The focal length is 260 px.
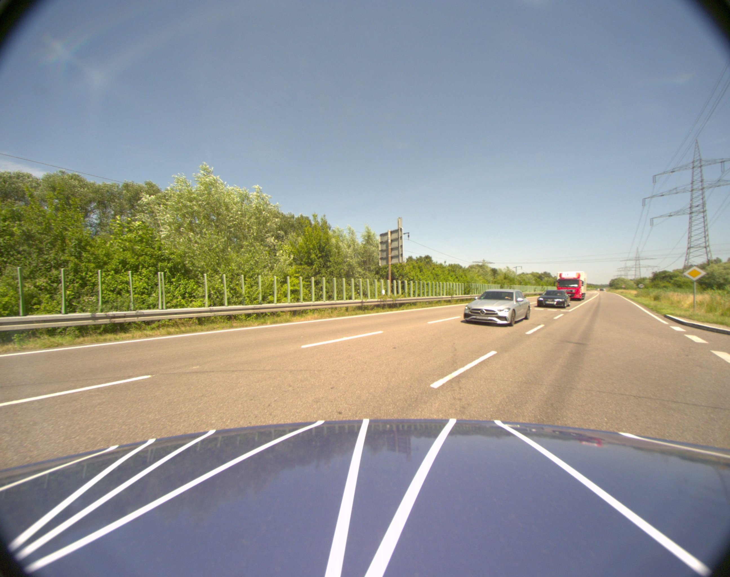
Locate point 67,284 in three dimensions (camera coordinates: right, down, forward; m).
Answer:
(-9.61, -0.21, 8.23)

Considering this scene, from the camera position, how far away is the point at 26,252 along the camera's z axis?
7871 millimetres

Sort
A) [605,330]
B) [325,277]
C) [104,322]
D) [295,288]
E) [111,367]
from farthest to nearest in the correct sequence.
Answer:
[325,277] > [295,288] > [605,330] > [104,322] > [111,367]

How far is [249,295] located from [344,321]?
4.19m

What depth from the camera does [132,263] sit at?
9.39m

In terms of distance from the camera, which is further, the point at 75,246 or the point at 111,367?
the point at 75,246

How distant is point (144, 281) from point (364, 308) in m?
9.92

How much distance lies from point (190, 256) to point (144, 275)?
1720 millimetres

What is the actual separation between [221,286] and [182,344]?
16.2 ft

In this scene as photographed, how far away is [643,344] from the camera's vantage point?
25.5ft

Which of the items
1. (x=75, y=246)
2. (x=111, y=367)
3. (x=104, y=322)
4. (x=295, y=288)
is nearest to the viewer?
(x=111, y=367)

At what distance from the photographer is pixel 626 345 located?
744 cm

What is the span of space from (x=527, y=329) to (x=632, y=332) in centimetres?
389

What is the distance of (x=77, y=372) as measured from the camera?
4840 mm

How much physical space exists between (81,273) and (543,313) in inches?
882

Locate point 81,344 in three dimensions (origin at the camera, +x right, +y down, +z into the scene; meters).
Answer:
(-7.51, 1.41, 6.75)

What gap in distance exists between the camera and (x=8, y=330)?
6034 millimetres

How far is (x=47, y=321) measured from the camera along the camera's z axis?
21.4ft

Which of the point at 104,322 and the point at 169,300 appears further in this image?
the point at 169,300

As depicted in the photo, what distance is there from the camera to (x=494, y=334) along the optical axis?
8.95 metres

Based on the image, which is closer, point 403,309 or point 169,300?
point 169,300

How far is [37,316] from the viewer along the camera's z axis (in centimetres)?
666

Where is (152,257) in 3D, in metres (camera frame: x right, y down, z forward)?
(-8.20, -1.30, 9.81)
